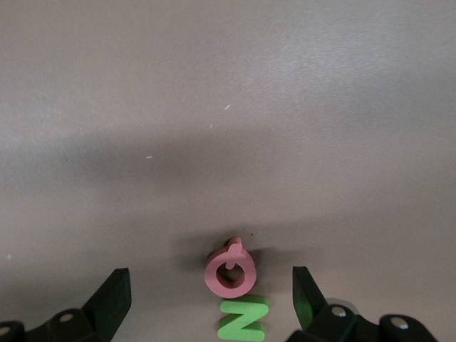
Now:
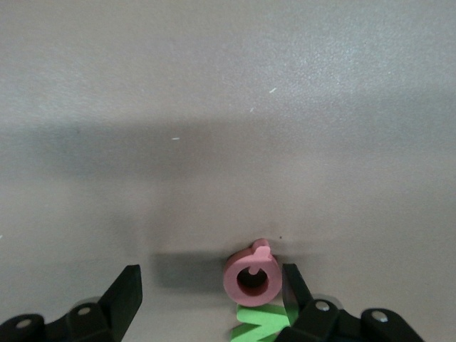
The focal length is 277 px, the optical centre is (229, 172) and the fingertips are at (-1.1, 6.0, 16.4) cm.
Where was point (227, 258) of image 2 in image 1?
[207, 257]
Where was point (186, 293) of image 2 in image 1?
[173, 290]
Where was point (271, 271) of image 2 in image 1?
[245, 265]
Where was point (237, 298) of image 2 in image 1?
[219, 291]
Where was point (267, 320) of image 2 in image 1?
[248, 309]
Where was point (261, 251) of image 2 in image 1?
[234, 248]
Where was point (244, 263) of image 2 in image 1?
[221, 260]
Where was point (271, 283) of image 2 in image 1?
[247, 275]
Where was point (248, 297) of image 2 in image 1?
[228, 290]
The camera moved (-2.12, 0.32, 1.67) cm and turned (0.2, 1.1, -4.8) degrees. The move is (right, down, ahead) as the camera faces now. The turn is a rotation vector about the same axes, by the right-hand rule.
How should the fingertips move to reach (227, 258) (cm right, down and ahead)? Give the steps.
Same point in image 1: (207, 257)
Lens distortion: small
Without the rotation = (207, 257) rotated by (-0.2, -1.1, 4.8) degrees = (195, 256)
Disparity in x = 195 - 227 = -32 px
Pixels from centre = 195 - 229 = -34 px
Depth = (focal length · move right - pixels from centre · move ahead) / disparity = (277 · (-2.12) - (-34) · 1.67) / (-32) = (-587.24 - (-56.78)) / (-32) = -530.46 / (-32) = 16.6 cm
Right of the camera = (x - centre x) · depth / focal length = (227 - 229) · 16.6 / 277 = -0.1 cm
Down from the camera = (y - centre y) · depth / focal length = (258 - 172) · 16.6 / 277 = 5.2 cm
Offset = (right, down, depth) - fingertips = (-0.1, 5.2, 16.6) - (-1.1, 6.0, 16.4) = (1.0, -0.8, 0.2) cm
If I closed now, would that point be between the fingertips? yes
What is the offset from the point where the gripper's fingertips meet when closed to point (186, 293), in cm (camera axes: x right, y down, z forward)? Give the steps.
Same point in image 1: (173, 290)
Lens distortion: small
Without the rotation = (173, 290) rotated by (-0.2, -1.1, 4.8) degrees = (158, 286)
Disparity in x = 158 - 186 = -28 px
Pixels from centre = 158 - 229 = -71 px
Depth = (focal length · move right - pixels from centre · move ahead) / disparity = (277 · (-2.12) - (-71) · 1.67) / (-28) = (-587.24 - (-118.57)) / (-28) = -468.67 / (-28) = 16.7 cm
Right of the camera = (x - centre x) · depth / focal length = (186 - 229) · 16.7 / 277 = -2.6 cm
Down from the camera = (y - centre y) · depth / focal length = (293 - 172) · 16.7 / 277 = 7.3 cm
Offset = (right, down, depth) - fingertips = (-2.6, 7.3, 16.7) - (-1.1, 6.0, 16.4) = (-1.5, 1.3, 0.3) cm
If I closed now, would that point be between the fingertips? maybe
